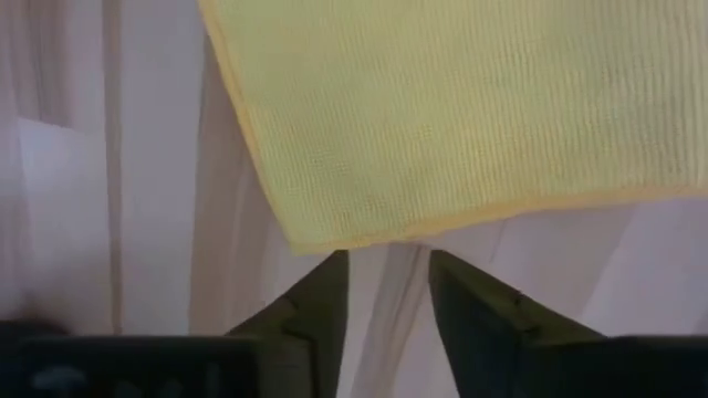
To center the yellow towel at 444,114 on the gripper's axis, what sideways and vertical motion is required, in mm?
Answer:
Right: 22 mm, up: 39 mm.
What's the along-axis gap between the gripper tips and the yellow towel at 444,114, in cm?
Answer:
Roughly 4.0 cm.
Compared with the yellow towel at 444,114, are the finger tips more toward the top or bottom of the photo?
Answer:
Bottom.
